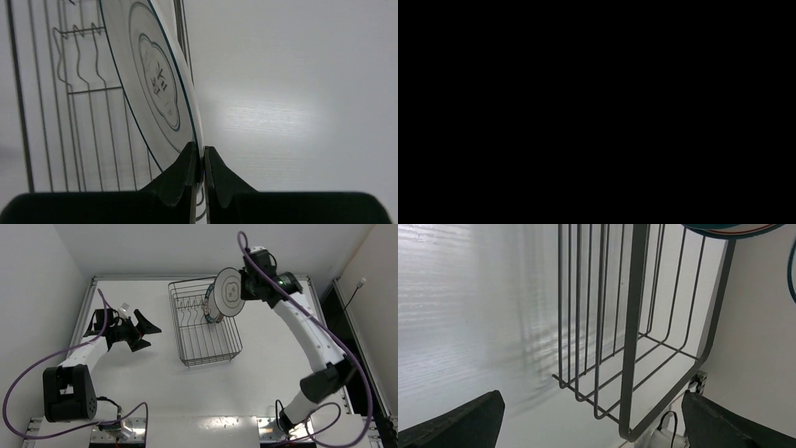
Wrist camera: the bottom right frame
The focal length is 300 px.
Operator: fingertips to the rack located at (636, 313), forward component along the gripper's pointing direction only?
[a] 1.9 inches
[b] 3.1 inches
Robot: b
Operator: aim check on the rack located at (636, 313), tolerance 2 inches
[a] No
[b] Yes
Robot: b
